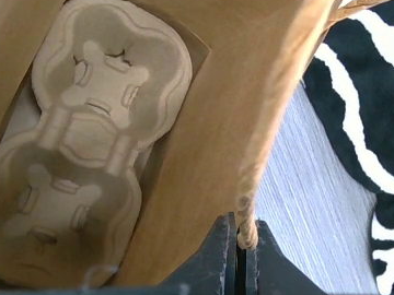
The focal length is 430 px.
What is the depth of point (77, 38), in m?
0.253
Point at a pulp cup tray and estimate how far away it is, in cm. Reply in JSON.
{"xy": [77, 144], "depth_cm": 26.0}
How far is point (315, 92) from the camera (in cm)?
45.1
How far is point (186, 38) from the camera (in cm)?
28.3
